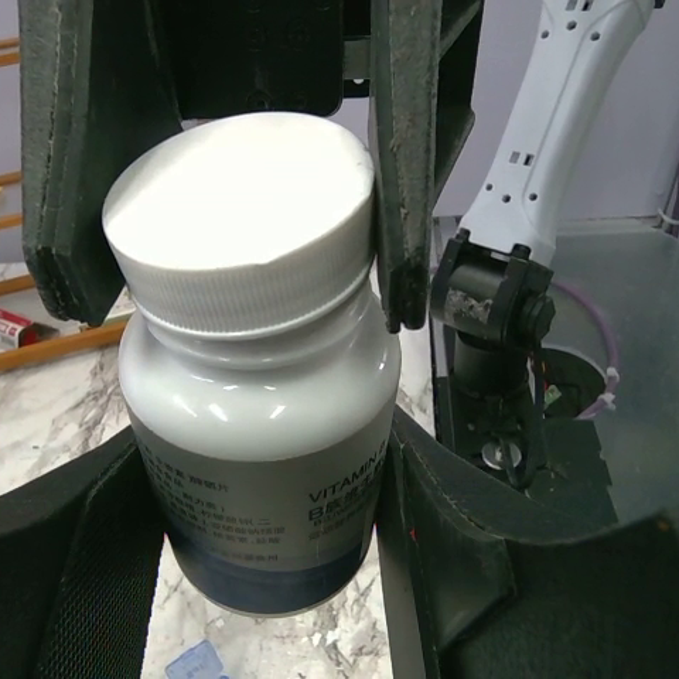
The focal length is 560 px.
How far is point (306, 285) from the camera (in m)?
0.072
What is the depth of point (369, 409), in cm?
9.0
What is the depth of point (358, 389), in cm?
8.8
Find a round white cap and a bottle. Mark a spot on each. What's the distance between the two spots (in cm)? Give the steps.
Round white cap: at (236, 225), depth ≈ 7.3 cm
Bottle: at (259, 354), depth ≈ 7.8 cm
Offset in the image plane ≈ 1.7 cm
Depth offset = 7.8 - 7.3 = 0.5 cm
Total distance = √(offset in the image plane² + depth offset²) = √(1.7² + 0.5²) = 1.8 cm
